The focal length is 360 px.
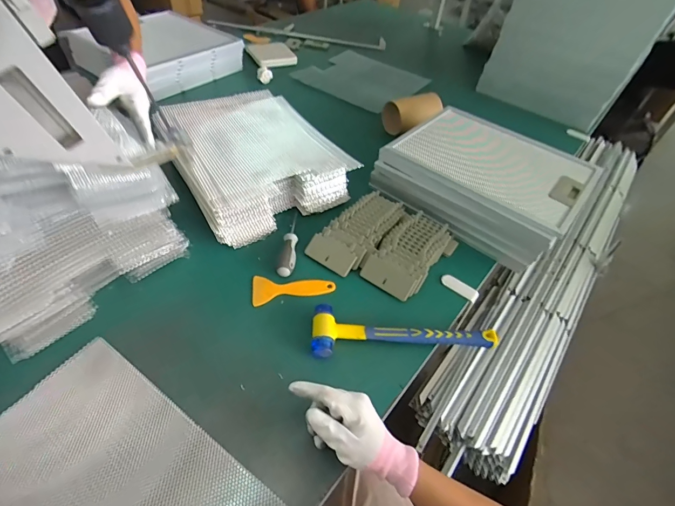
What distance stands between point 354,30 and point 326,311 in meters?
1.678

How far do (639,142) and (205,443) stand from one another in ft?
9.397

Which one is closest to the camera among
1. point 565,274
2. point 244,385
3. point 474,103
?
point 244,385

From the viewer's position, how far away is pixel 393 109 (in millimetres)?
894

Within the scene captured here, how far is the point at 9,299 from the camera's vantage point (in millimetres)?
460

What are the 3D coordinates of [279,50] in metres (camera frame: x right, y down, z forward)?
(-0.190, -0.659, 1.179)

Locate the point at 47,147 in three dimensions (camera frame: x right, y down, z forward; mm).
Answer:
(-201, -73, 249)

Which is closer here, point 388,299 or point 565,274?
point 388,299

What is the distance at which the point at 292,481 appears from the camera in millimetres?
400

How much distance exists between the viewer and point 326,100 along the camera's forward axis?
1.021 m

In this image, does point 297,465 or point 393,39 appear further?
point 393,39

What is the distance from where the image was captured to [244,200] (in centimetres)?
60.2

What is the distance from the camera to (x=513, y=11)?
40.32 inches

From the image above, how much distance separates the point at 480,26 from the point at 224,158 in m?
1.317

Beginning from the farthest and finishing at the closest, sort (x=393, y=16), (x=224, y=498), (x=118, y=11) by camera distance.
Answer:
(x=393, y=16)
(x=224, y=498)
(x=118, y=11)

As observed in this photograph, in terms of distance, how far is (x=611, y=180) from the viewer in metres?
1.133

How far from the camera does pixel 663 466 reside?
130.7cm

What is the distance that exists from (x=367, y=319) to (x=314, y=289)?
9.6 centimetres

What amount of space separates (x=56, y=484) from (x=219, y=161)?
0.516m

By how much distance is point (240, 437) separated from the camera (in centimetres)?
42.4

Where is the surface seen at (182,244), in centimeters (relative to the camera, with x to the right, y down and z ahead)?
(-25.1, -1.4, 58.3)

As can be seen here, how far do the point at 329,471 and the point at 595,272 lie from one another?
0.828 meters
